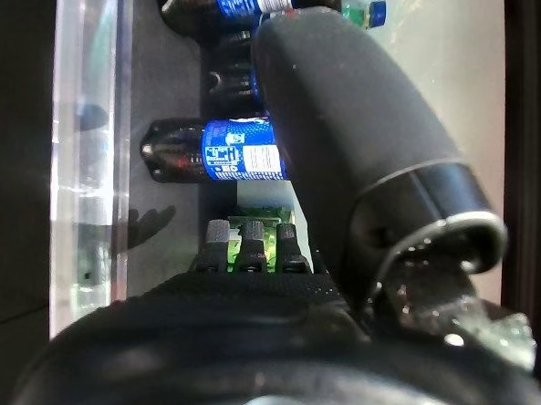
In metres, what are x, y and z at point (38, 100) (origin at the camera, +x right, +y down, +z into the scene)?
(-0.182, -0.080, 0.214)

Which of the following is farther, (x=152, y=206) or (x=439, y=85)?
(x=439, y=85)

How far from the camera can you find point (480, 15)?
1.288ft

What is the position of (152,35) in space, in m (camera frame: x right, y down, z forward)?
(-0.118, -0.169, 0.274)

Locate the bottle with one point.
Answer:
(223, 161)

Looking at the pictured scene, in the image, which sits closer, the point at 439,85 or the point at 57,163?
the point at 57,163

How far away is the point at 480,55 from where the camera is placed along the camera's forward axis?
0.399 m

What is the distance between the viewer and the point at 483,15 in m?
0.393

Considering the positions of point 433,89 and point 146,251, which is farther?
point 433,89

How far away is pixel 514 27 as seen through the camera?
0.394 m

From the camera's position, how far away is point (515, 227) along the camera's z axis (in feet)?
1.380

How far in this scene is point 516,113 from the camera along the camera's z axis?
0.406 m

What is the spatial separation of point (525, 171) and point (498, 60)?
173mm

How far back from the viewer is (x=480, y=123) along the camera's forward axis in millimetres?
412

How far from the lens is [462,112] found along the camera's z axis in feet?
1.343

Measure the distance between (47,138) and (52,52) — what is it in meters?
0.068

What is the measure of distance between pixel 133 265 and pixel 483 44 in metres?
0.552

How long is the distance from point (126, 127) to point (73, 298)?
15.3 centimetres
